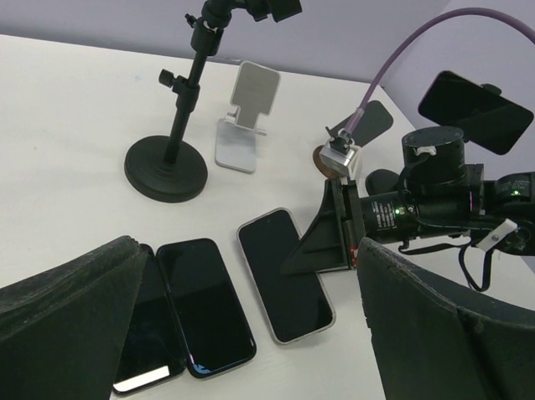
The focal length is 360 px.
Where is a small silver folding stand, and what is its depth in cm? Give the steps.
Pixel: (246, 115)
Edges: (231, 167), (259, 65)
Apparent span = sqrt((259 - 231)^2 + (167 - 65)^2) = 106 px
Real span: about 15.5 cm
Depth = focal length * real span / apparent span = 360 * 15.5 / 106 = 52.6 cm
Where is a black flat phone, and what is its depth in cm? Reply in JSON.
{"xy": [207, 304], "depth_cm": 39.7}
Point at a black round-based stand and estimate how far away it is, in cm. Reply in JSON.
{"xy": [165, 170], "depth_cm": 48.2}
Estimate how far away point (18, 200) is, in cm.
39.8
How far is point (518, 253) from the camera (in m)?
0.337
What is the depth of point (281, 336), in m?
0.403
